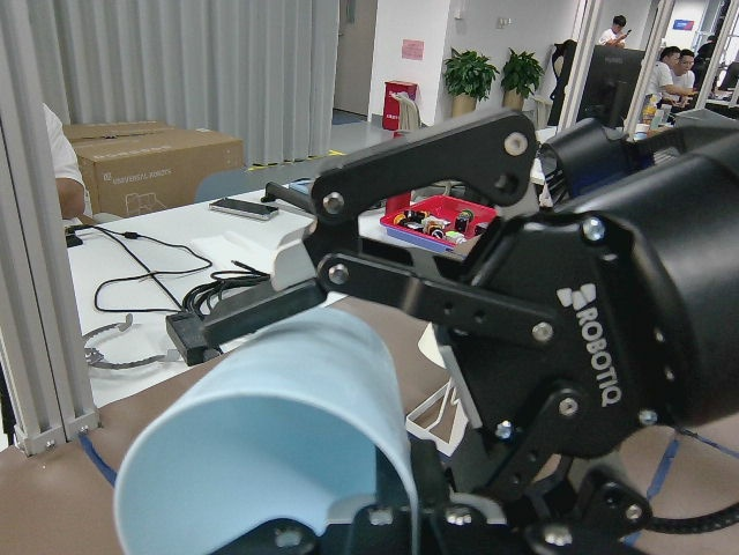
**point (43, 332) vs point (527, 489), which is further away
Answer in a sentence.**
It would be point (43, 332).

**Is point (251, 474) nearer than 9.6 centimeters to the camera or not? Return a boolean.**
False

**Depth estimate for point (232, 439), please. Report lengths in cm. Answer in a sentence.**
That's 15.7 centimeters.

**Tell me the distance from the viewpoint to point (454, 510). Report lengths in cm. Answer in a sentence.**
It's 11.5 centimeters away.

